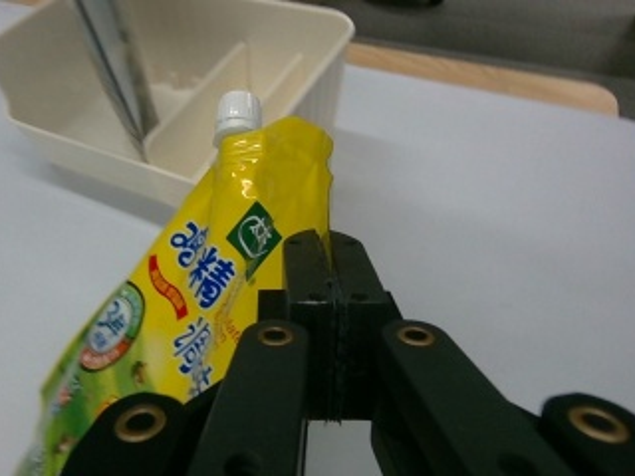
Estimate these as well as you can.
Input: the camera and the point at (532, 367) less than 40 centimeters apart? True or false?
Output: true
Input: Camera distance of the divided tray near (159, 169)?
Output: about 25.5 centimeters
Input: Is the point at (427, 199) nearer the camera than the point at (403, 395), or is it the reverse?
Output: the point at (403, 395)
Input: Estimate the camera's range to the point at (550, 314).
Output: about 25.7 centimeters
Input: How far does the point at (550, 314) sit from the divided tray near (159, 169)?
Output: about 24.4 centimeters
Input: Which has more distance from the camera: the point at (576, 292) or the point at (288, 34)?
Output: the point at (288, 34)
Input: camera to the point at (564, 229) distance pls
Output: about 29.4 centimeters
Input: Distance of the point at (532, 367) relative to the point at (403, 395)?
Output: about 20.6 centimeters
